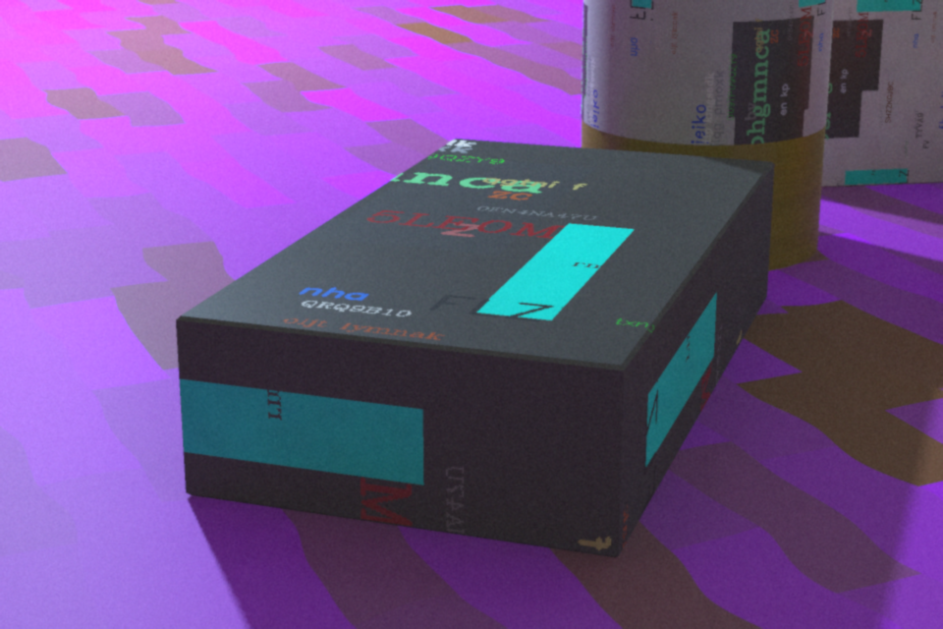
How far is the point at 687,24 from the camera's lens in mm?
502

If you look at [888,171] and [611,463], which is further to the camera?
[888,171]

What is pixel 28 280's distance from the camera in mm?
521

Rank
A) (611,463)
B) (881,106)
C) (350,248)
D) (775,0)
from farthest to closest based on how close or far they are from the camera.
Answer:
(881,106) > (775,0) > (350,248) > (611,463)

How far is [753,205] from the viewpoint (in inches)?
18.22

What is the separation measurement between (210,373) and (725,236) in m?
0.136

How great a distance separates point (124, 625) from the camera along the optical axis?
0.320 m

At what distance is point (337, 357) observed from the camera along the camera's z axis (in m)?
0.352

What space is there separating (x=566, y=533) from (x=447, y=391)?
3.7 cm

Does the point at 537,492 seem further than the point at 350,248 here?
No

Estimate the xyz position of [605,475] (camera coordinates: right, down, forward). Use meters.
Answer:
(0.026, 0.031, 0.340)

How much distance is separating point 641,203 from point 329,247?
0.283 ft

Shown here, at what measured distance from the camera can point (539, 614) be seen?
0.324 metres

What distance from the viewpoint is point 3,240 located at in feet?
1.843

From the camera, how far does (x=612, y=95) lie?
0.522 m

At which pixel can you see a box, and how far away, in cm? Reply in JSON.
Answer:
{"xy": [482, 344], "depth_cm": 34.4}

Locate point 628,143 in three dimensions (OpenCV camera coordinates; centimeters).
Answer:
(4.7, -5.1, 52.2)

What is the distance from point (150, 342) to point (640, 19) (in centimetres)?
16.9
